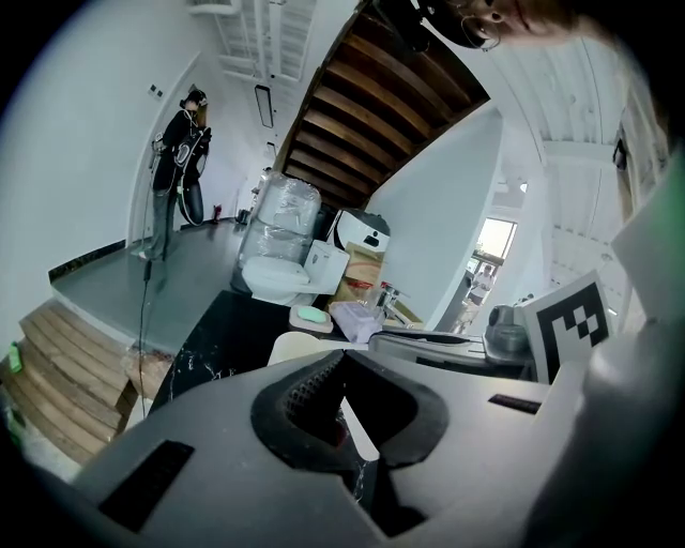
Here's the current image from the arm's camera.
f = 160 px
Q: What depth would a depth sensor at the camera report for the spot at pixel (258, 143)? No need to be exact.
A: 3.0 metres.
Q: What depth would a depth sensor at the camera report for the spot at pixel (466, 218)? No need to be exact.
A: 1.0 metres.
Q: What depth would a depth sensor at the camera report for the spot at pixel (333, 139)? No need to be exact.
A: 1.5 metres.
